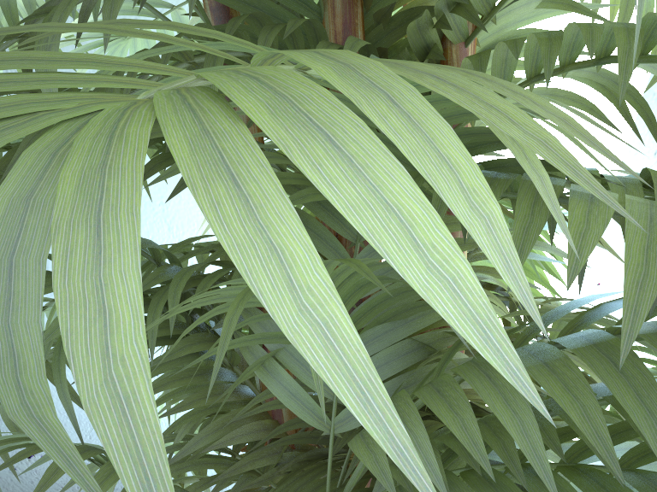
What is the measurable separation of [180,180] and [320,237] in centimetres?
12

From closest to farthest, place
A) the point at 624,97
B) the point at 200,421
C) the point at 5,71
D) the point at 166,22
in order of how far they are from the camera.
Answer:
the point at 166,22 < the point at 624,97 < the point at 200,421 < the point at 5,71

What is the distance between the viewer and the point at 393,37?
0.53 meters

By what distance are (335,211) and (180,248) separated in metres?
0.13

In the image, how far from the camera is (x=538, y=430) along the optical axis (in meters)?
0.28

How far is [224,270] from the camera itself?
0.47 meters

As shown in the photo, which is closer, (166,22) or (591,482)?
(166,22)

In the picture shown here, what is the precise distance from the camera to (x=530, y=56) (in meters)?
0.44

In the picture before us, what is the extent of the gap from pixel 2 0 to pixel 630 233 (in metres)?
0.56

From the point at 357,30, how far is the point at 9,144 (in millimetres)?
256

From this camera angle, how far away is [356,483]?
43 centimetres

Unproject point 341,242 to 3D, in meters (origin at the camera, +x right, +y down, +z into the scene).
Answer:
(0.01, 0.00, 0.53)

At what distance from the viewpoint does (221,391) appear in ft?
1.75

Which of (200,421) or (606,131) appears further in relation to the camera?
(200,421)

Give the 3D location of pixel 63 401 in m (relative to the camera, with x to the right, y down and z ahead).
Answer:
(-0.16, 0.09, 0.45)

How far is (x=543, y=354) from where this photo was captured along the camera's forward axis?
0.30 metres

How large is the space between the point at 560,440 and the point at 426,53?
258 mm

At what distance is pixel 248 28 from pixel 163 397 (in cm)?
28

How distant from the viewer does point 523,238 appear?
0.28m

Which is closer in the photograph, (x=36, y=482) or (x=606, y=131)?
(x=606, y=131)

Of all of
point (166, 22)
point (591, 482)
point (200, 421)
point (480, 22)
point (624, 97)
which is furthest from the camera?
point (200, 421)

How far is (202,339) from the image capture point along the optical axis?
1.62 feet

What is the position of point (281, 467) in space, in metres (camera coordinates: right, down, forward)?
(-0.03, 0.16, 0.53)
